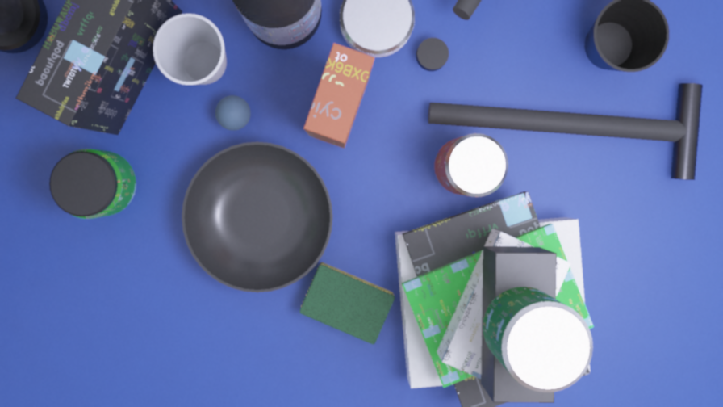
the point at 435,94 to the point at 241,270 straight line (inches):
12.0
depth of the ball at 232,112 (inches):
40.9
the point at 231,160 distance from lens (inches):
41.7
closer to camera (the sponge at 347,303 vs the box at 339,95):
box
